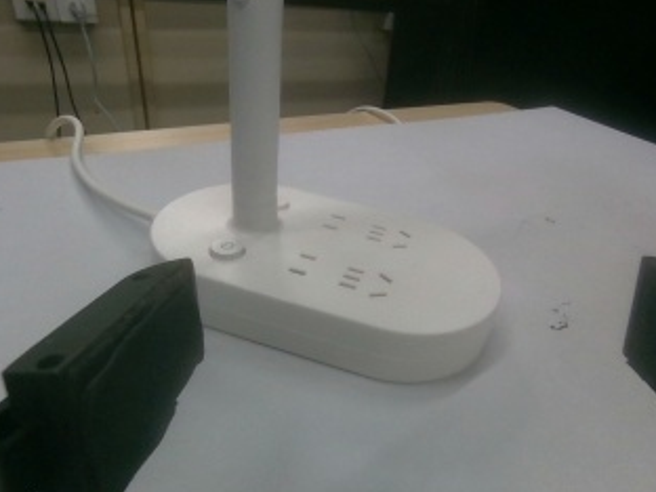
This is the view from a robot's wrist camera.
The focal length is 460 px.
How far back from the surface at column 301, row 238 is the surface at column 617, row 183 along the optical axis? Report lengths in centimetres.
~18.2 cm.

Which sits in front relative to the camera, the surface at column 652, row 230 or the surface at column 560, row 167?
The surface at column 652, row 230.

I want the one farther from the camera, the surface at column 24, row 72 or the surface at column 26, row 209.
The surface at column 24, row 72.

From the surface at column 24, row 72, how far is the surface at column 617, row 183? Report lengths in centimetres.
~137.4 cm.

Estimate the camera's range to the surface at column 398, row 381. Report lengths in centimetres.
~19.5 cm.

